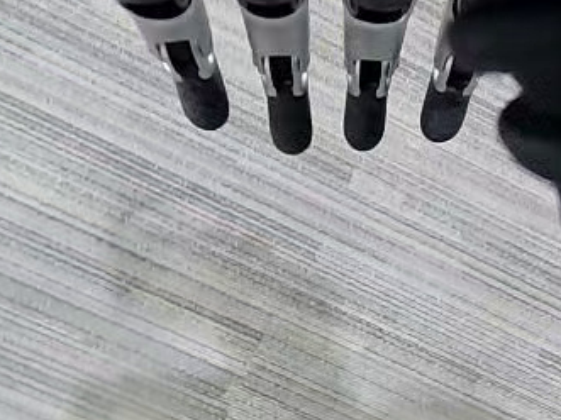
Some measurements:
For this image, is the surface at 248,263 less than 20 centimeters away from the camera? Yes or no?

No.

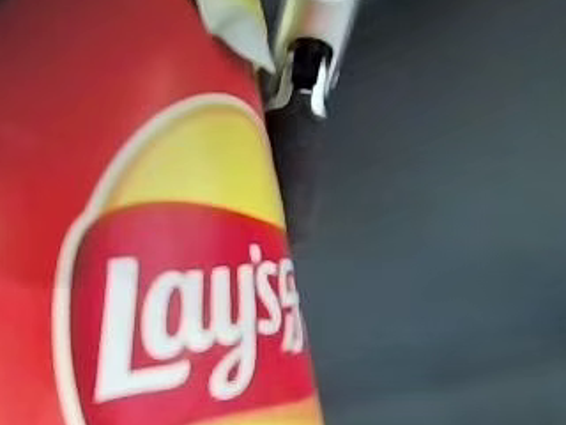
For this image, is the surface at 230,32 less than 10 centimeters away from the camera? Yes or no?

Yes.

